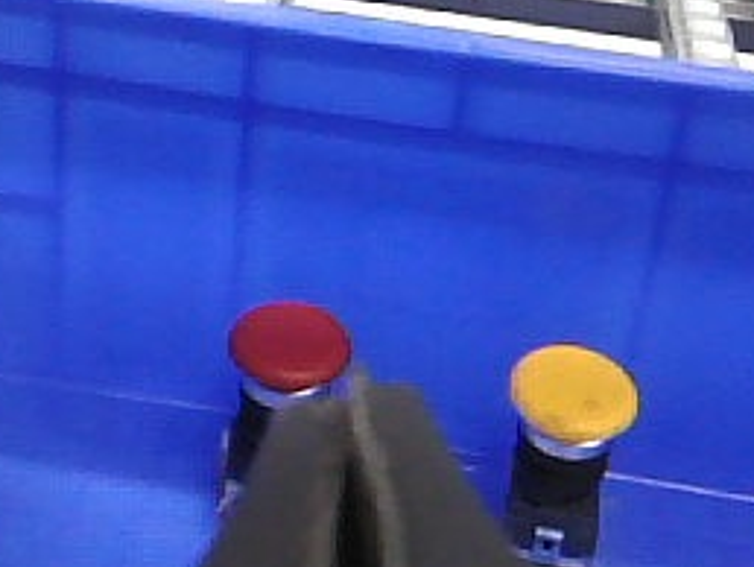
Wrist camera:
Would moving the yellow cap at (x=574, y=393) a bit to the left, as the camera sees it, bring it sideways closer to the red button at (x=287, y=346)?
Yes
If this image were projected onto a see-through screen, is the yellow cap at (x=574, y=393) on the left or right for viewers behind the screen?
Left
